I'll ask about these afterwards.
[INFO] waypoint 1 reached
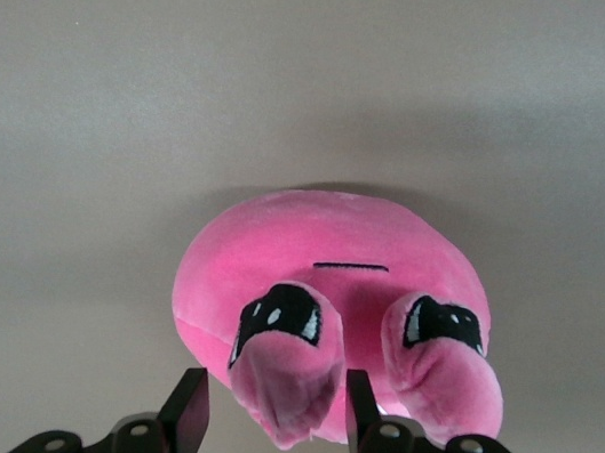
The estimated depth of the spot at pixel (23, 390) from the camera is 14.1 in.
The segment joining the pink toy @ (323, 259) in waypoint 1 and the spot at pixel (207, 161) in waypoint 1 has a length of 6.0 in.
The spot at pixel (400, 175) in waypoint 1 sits 12.6 in from the camera.
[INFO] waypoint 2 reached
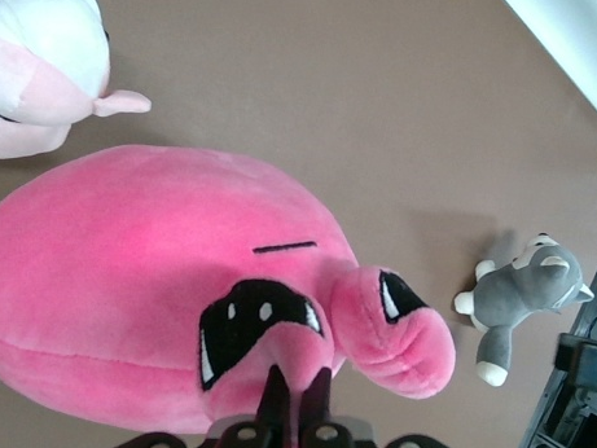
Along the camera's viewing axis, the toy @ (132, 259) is 7.4 in out.
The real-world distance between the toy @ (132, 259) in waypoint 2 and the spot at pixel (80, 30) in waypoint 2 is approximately 9.7 in.
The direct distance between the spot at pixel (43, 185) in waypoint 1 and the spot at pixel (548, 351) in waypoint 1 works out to 16.1 in.
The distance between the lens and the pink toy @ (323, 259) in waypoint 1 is 7.8 in.
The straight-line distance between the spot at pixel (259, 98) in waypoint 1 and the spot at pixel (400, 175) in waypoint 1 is 4.4 in.
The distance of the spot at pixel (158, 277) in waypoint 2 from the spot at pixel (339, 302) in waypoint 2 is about 2.7 in.
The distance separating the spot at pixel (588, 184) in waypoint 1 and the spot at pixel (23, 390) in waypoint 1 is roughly 18.5 in.
